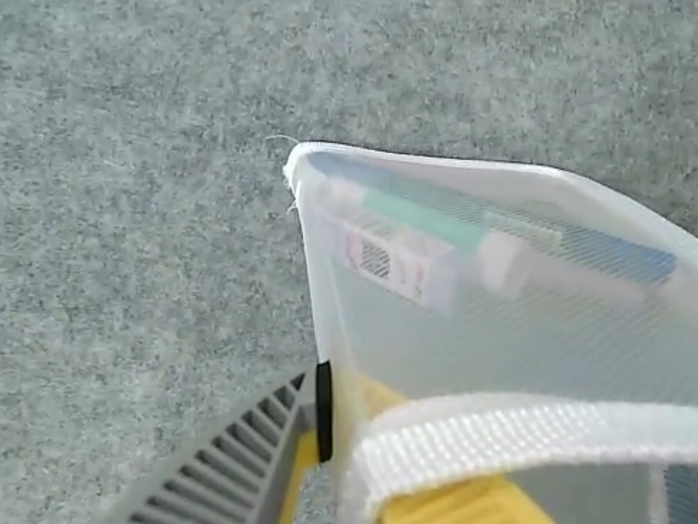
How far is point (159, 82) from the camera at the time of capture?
283 mm

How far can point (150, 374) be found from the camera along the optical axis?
0.909 feet

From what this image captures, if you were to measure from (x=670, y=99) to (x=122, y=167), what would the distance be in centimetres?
24.9

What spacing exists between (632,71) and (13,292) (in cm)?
29.1

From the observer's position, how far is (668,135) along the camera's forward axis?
0.299 meters

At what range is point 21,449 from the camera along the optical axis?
272 millimetres

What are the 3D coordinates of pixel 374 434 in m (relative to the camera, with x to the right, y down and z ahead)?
(0.004, 0.026, 0.098)

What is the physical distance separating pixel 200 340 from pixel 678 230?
22.1cm

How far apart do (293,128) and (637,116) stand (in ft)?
0.519

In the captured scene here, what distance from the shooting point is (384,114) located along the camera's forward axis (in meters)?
0.289

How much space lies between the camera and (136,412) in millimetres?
276

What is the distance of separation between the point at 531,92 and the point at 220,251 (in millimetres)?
157

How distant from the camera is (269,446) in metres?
0.102

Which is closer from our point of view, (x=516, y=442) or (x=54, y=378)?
(x=516, y=442)

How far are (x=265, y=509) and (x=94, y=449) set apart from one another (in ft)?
0.696

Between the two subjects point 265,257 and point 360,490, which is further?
point 265,257

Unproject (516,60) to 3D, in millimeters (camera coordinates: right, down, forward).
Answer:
(76, -91, 295)

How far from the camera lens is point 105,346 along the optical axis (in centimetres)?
27.6

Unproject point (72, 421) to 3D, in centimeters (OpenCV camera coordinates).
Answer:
(-11.7, 6.8, 27.4)

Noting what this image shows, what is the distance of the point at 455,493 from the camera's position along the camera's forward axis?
0.296ft

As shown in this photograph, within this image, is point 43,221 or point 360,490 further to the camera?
point 43,221
